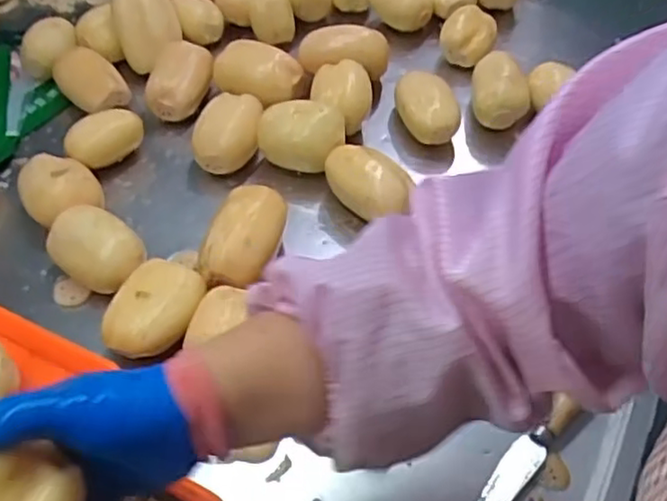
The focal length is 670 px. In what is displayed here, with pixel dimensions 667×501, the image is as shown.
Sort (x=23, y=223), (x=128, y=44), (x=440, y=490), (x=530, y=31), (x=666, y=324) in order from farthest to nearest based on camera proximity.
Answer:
(x=530, y=31)
(x=128, y=44)
(x=23, y=223)
(x=440, y=490)
(x=666, y=324)

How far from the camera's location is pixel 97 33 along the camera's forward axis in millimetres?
856

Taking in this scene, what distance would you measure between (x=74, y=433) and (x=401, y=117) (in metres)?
0.574

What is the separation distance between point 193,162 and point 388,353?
50.0cm

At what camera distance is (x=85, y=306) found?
0.658 m

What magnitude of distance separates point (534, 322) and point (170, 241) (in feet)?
1.554

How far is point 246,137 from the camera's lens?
29.55 inches

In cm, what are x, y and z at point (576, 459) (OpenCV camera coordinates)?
(20.1, 17.2, 55.2)

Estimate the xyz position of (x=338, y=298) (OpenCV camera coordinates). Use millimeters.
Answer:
(2, 25, 348)

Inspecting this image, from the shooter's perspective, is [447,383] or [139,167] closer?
[447,383]

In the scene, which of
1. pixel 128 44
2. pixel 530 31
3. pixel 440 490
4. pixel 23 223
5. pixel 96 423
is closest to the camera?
pixel 96 423

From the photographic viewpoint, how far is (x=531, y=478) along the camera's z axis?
21.52 inches

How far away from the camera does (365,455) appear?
0.382 m

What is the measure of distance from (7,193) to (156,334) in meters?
0.327

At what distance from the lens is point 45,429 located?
1.086 ft

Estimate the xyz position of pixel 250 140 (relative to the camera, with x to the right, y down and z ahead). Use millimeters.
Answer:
(-93, -124, 752)

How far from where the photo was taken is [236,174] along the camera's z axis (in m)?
0.776

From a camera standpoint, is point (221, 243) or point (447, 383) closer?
point (447, 383)

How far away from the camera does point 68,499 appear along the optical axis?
1.112ft

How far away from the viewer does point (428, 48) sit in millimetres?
943

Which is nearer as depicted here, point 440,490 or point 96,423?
point 96,423

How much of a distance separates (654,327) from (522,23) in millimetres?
747

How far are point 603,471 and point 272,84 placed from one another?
0.549 metres
